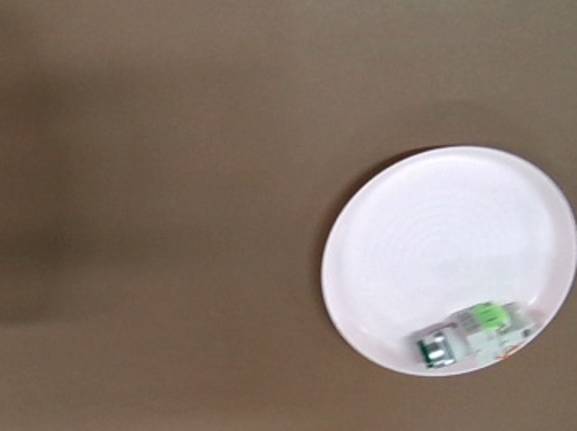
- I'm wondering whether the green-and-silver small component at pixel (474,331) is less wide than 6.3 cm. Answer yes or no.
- Yes.
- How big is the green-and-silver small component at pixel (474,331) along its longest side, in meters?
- ~0.086 m.
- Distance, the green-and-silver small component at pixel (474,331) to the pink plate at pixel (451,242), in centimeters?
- ~6.8 cm.
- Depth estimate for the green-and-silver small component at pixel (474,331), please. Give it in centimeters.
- ~46.4 cm.
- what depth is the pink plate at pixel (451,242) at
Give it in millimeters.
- ~468 mm.
